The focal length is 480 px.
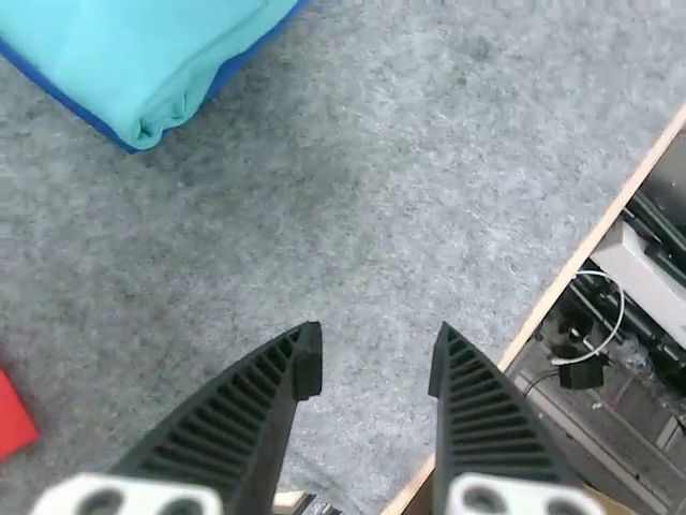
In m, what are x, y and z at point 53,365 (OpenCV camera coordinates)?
(-0.116, 0.041, 0.186)

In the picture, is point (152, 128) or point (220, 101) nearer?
point (152, 128)

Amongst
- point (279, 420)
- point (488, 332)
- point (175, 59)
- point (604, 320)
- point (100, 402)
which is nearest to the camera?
point (279, 420)

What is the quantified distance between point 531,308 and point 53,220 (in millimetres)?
211

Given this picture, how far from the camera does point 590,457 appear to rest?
1010 millimetres

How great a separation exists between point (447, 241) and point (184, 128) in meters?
0.126

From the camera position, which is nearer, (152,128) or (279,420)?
(279,420)

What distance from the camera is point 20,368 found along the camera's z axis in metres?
0.183

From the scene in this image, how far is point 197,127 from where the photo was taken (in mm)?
205

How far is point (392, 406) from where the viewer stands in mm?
213

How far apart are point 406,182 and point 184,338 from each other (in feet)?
0.386

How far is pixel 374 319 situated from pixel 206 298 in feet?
0.237

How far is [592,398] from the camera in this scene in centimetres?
101.8

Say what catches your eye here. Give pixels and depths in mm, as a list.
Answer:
- teal shirt (139, 54): 155 mm

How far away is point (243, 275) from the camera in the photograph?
0.668ft

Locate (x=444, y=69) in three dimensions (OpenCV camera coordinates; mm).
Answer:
(42, -90, 231)

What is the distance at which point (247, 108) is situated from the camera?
8.26 inches

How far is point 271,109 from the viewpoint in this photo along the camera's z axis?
0.212 m
